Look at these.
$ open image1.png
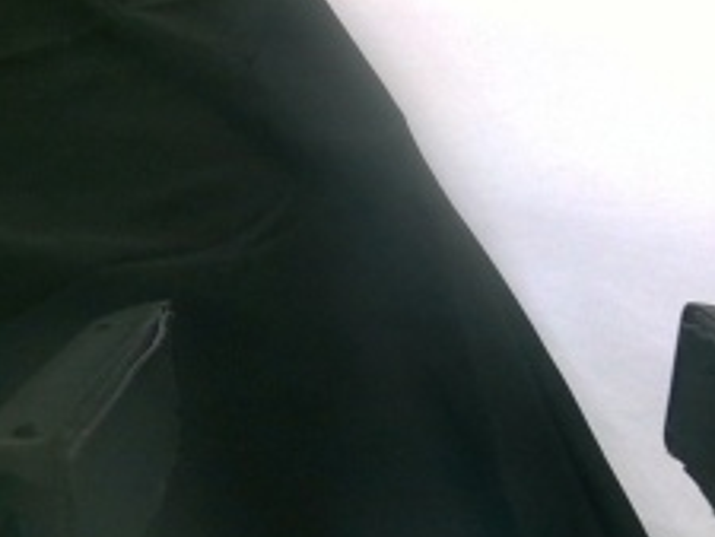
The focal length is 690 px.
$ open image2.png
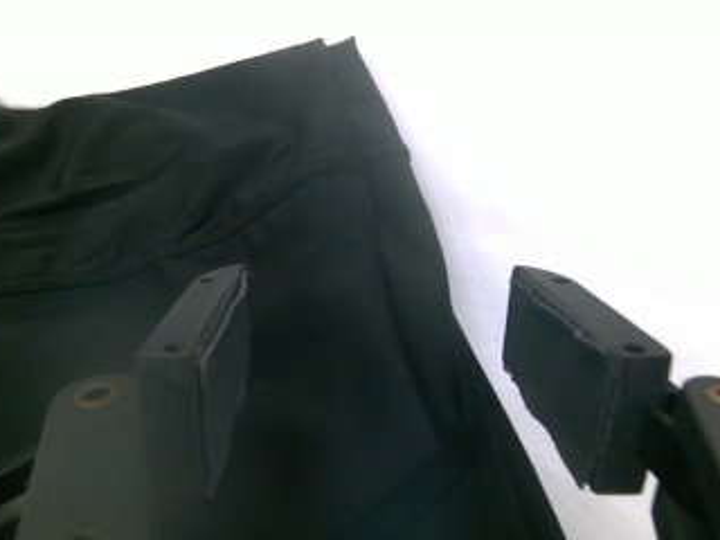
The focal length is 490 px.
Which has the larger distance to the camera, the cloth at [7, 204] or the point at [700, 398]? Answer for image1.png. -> the cloth at [7, 204]
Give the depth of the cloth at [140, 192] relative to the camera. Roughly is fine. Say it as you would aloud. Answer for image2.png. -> two hundred three millimetres
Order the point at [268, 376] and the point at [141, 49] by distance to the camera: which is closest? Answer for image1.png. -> the point at [268, 376]
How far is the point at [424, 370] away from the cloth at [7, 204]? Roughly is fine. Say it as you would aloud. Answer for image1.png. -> one hundred twenty-five millimetres
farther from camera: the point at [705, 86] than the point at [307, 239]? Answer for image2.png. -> yes
